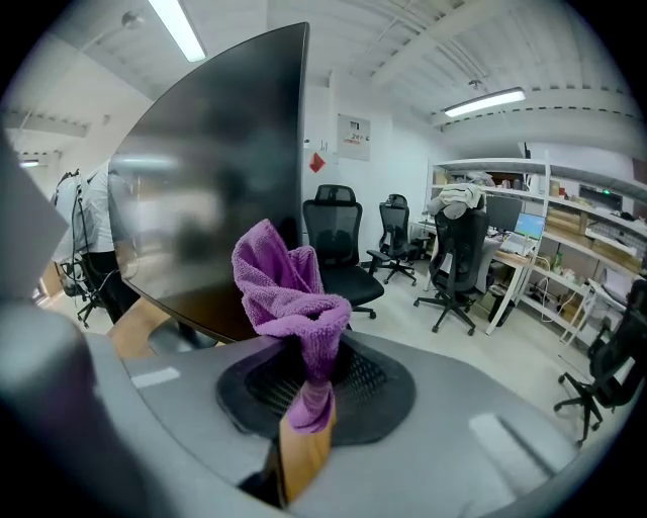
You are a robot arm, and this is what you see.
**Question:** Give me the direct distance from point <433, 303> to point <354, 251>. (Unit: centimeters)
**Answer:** 92

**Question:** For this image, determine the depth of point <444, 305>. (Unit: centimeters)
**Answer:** 117

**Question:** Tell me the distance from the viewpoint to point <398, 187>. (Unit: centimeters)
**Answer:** 198

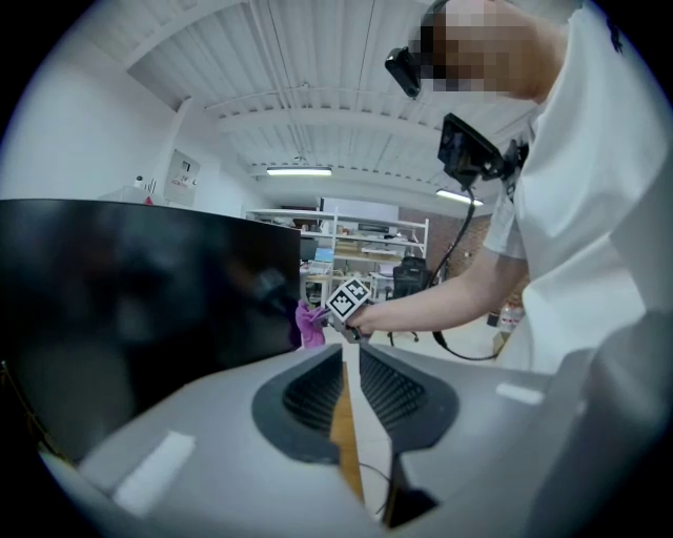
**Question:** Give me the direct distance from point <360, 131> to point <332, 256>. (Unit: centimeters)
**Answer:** 180

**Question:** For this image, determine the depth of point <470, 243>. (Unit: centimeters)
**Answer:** 335

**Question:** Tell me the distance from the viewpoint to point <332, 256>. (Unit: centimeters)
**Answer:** 239

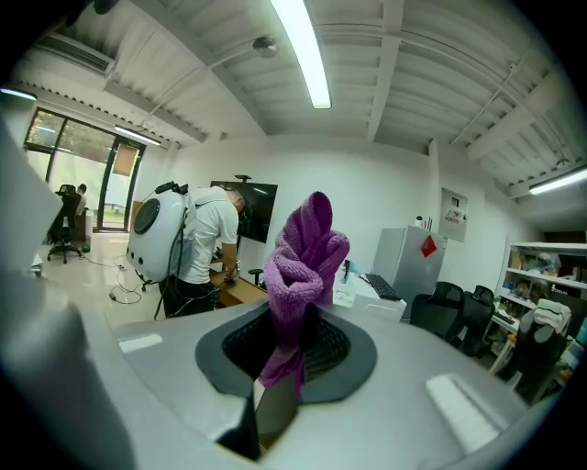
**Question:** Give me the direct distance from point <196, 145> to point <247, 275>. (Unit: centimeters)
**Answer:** 312

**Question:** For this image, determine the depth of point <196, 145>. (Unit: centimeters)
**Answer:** 250

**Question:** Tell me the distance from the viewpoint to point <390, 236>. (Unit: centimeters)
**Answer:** 121

